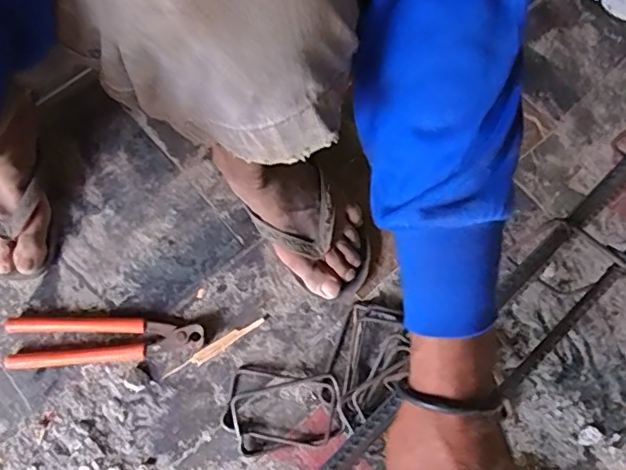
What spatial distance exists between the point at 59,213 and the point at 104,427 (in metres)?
0.260

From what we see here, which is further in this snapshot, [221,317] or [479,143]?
[221,317]

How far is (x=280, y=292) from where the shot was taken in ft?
2.148

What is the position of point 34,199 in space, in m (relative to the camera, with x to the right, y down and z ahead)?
(-0.316, -0.041, 0.619)

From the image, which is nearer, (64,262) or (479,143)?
(479,143)

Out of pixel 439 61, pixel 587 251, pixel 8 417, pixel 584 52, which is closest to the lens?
pixel 439 61

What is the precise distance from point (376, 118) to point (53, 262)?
1.635ft

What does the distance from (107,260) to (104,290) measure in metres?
0.036

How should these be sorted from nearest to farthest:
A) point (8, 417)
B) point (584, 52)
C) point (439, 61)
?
point (439, 61), point (8, 417), point (584, 52)

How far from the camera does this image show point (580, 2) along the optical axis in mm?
772

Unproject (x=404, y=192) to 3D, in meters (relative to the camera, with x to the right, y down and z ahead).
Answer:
(0.049, -0.023, 0.304)

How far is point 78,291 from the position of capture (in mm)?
648

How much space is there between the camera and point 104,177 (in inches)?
26.63

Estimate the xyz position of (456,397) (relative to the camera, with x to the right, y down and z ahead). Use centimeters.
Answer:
(7.7, 8.7, 30.1)

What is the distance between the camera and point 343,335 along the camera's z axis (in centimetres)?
65.0

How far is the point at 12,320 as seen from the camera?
63.1 centimetres

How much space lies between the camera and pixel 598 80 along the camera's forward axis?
2.414 feet

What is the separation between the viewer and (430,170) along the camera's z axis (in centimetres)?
28.7

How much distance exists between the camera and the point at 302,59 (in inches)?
9.27

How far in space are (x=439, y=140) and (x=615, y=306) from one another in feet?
1.627

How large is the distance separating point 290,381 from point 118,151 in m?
0.350

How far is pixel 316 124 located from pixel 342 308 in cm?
41.6
